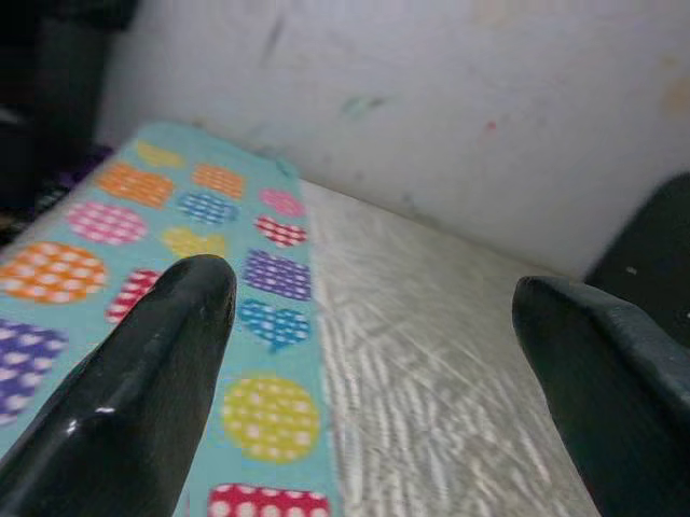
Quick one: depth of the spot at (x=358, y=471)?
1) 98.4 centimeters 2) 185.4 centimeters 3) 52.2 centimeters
3) 52.2 centimeters
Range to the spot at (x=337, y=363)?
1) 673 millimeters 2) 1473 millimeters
1) 673 millimeters
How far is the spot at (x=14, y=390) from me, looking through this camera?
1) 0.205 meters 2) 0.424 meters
2) 0.424 meters
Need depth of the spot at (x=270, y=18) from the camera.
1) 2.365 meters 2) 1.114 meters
2) 1.114 meters
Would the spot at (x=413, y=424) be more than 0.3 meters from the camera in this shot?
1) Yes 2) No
1) Yes
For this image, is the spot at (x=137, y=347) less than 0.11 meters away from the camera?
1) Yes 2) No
1) Yes
